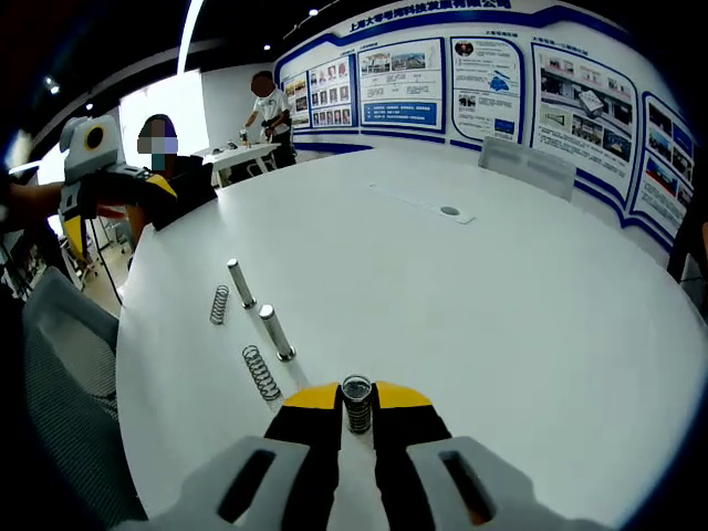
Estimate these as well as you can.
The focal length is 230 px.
quick q: the spot at pixel (216, 357) under 300 mm from the cam? Answer yes or no. Answer: yes
Need depth of the spot at pixel (304, 83) from the camera. Answer in millimeters. Answer: about 2823 mm
Tell me the depth offset from the spot at pixel (366, 351) to the spot at pixel (330, 168). Answer in millimeters. Answer: about 543 mm
Farther one, the spot at pixel (388, 257) or the spot at pixel (268, 396)? Answer: the spot at pixel (388, 257)
Let me check the distance from the spot at pixel (330, 168) to the spot at pixel (366, 351). Answer in millimeters. Answer: about 697 mm
